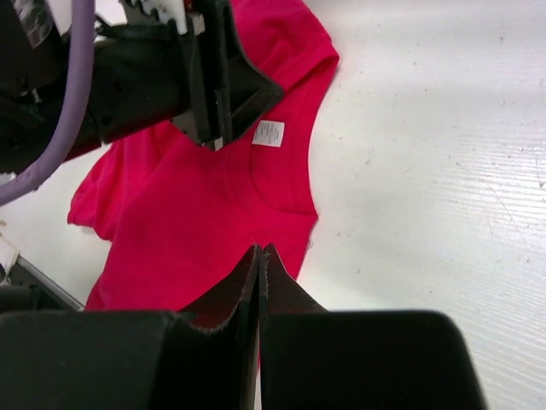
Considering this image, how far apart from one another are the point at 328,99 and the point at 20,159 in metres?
0.239

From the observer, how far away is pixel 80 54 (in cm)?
12.6

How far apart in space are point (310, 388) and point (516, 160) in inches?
10.01

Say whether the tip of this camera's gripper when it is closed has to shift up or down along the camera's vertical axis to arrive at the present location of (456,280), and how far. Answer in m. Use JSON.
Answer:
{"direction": "down", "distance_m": 0.029}

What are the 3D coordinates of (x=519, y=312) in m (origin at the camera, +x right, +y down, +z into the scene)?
(0.148, 0.063, 0.202)

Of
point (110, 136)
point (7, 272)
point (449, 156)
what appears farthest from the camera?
point (7, 272)

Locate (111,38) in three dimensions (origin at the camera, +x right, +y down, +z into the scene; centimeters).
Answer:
(-9.4, -9.7, 19.3)

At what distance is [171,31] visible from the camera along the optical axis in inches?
7.38

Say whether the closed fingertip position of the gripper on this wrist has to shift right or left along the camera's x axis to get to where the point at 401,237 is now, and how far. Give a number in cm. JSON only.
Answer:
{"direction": "right", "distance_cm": 9.8}

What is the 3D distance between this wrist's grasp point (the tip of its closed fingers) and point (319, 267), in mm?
134

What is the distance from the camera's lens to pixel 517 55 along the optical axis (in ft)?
0.782

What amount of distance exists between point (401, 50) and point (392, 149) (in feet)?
0.297

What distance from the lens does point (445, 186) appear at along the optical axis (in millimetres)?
241

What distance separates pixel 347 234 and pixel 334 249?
16mm

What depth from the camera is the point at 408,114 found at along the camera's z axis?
26.8 cm

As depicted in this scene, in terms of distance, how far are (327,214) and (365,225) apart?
0.111 ft

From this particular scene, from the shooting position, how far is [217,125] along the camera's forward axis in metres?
0.235

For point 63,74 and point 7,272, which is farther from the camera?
point 7,272

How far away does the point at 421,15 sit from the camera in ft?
0.931

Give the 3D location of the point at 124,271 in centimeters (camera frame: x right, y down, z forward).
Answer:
(-14.9, 6.3, 33.2)

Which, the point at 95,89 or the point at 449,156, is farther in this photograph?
the point at 449,156

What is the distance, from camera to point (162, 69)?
19.9cm

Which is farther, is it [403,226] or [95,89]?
[403,226]

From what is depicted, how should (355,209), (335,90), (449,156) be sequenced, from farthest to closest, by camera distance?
(335,90) → (355,209) → (449,156)

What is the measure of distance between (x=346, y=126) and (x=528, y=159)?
13.4 cm

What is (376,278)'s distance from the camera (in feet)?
0.816

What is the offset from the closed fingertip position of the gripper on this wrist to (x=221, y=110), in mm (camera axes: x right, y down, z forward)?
(-31, -84, 77)
